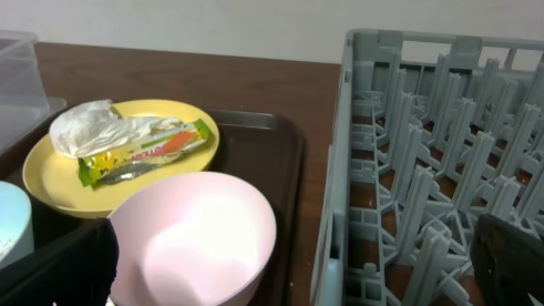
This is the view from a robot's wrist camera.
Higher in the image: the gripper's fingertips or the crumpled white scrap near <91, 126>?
the crumpled white scrap near <91, 126>
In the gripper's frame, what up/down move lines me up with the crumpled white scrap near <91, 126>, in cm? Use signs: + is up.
-9.1
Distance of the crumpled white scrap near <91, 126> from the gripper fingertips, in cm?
34.1
